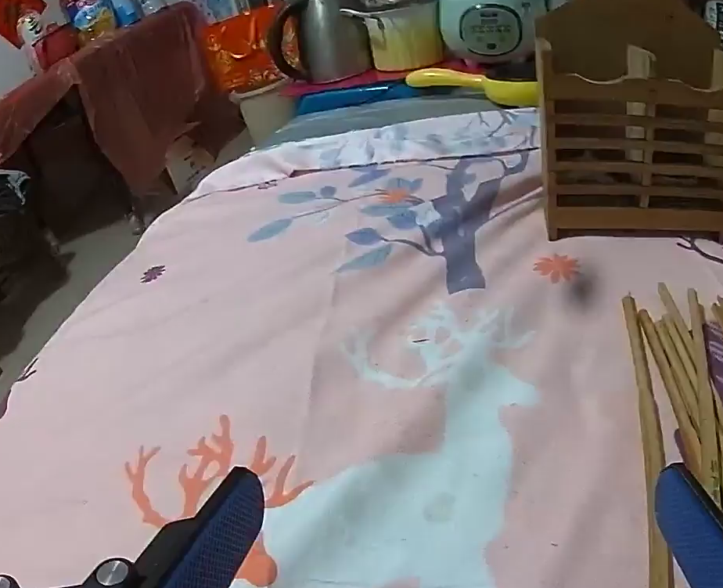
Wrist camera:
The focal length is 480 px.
### How much further from the lens than the surface at 675,57 is the surface at 116,139 (mm)? Tell me briefly.
Roughly 1205 millimeters.

